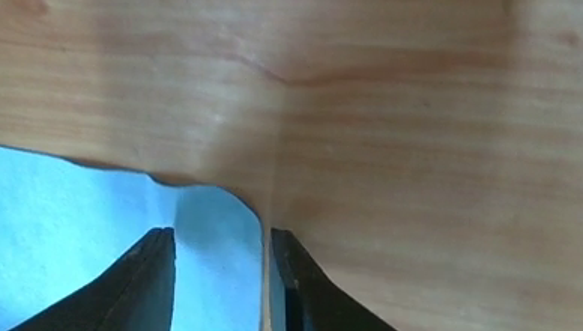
camera to the surface at (x=212, y=45) distance pls
Spell it out. thirteen centimetres
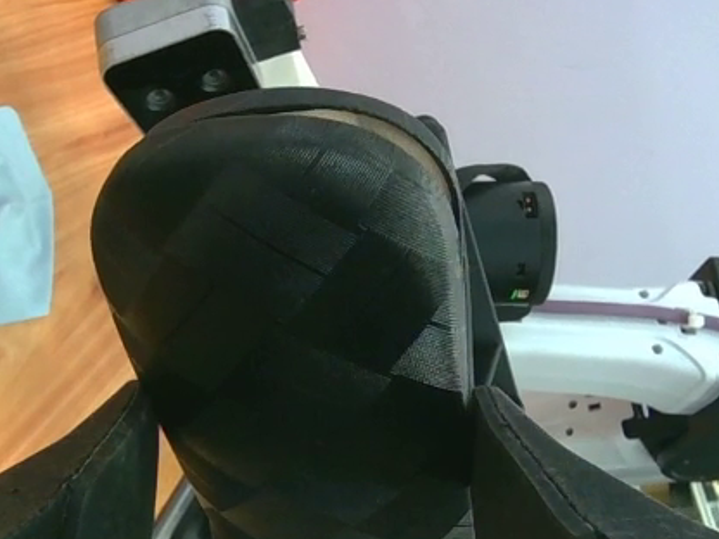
camera to the surface at (x=585, y=166) distance pls
Spell it out. seventy-nine centimetres
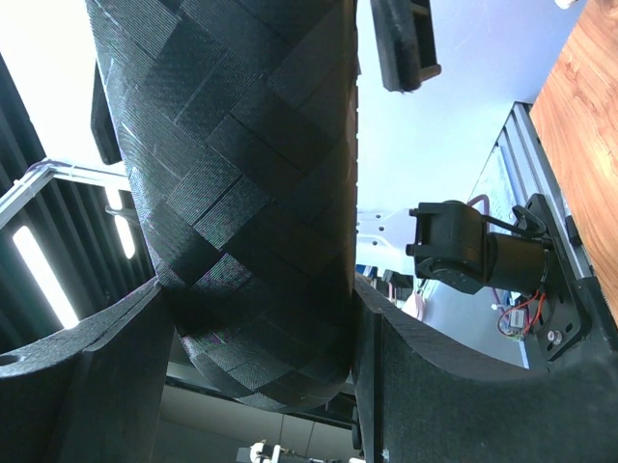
camera to the surface at (x=549, y=160) distance pls
Spell it out. fifty-three centimetres
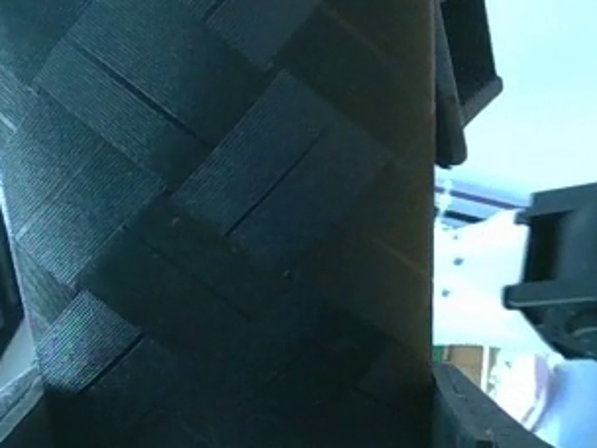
camera to the surface at (x=156, y=91) distance pls
Spell it out. ten centimetres
